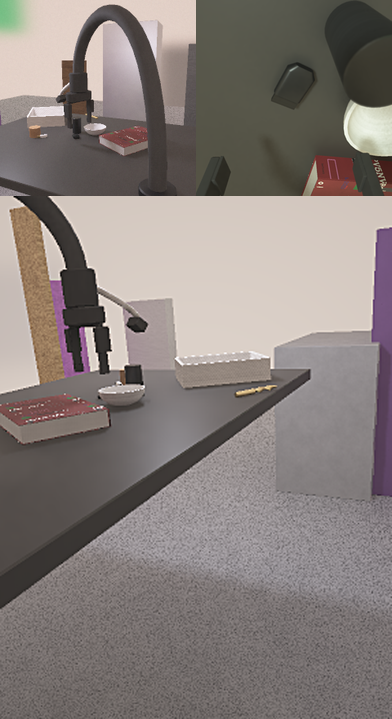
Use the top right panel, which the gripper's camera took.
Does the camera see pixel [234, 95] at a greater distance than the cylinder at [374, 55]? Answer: Yes.
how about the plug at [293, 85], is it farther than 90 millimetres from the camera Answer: Yes.
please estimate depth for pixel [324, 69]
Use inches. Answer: ~6.4 inches.
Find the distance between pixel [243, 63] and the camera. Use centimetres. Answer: ~15.9 centimetres.
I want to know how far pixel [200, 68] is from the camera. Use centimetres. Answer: ~16.2 centimetres.
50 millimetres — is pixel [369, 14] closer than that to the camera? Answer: No.
